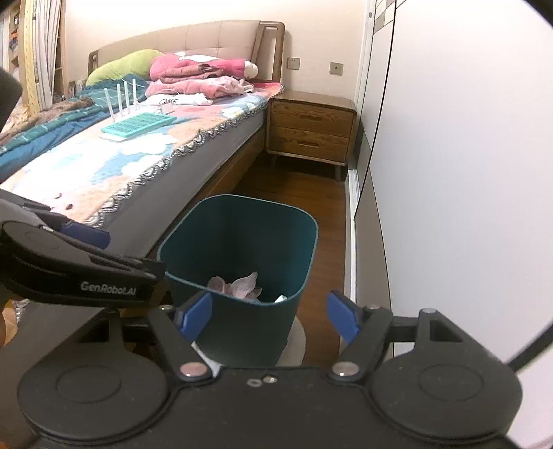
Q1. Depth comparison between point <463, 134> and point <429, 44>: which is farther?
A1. Point <429, 44>

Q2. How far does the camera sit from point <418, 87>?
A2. Around 393 mm

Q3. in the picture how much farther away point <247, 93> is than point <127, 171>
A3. Around 681 mm

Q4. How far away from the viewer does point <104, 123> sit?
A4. Around 806 mm

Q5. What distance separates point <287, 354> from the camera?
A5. Around 507 mm

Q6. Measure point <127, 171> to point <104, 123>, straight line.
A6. Around 569 mm

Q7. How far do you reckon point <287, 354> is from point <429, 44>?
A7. Around 698 mm

